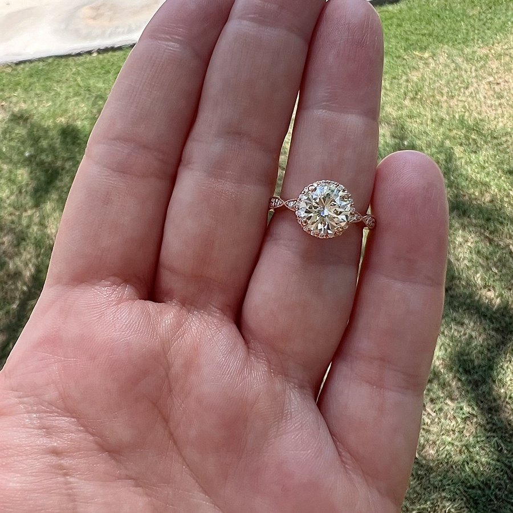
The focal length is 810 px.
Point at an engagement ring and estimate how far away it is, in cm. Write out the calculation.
Pixel: (324, 210)
Edges: (270, 199), (375, 219)
Size in pixels = √((375 - 270)² + (219 - 199)²) = 107 px
Real size ≈ 2.0 cm
Depth = focal length × real size / size in pixels = 810 × 2.0 / 107 = 15.1 cm
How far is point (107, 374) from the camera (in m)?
0.14
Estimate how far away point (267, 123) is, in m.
0.16
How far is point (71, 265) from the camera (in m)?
0.15
